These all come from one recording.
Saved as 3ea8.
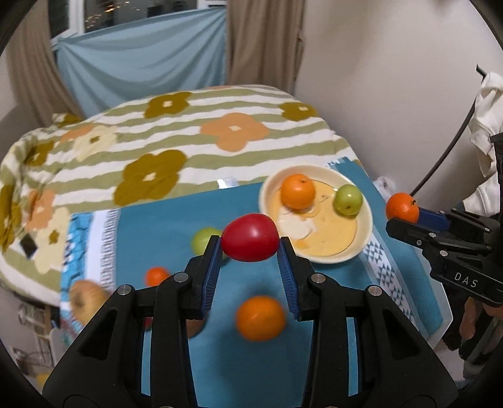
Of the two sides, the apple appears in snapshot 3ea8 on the right.
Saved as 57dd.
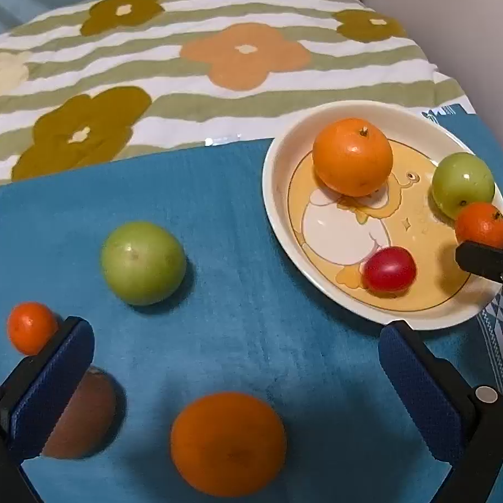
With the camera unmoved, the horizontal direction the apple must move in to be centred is right.
